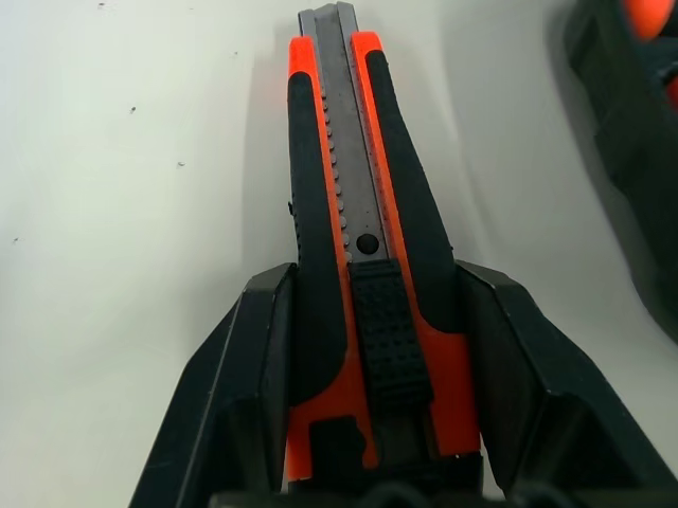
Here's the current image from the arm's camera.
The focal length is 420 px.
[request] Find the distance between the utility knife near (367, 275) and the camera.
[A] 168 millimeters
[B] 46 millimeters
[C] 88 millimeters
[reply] C
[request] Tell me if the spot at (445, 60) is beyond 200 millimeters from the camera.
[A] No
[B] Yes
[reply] A
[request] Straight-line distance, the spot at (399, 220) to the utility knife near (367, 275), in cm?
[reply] 1.6 centimeters
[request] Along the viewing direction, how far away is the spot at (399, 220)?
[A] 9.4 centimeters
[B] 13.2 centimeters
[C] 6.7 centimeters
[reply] A
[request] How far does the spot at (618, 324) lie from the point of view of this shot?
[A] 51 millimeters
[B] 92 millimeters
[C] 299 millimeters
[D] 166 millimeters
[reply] B
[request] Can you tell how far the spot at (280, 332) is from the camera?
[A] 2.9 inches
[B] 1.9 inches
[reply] A
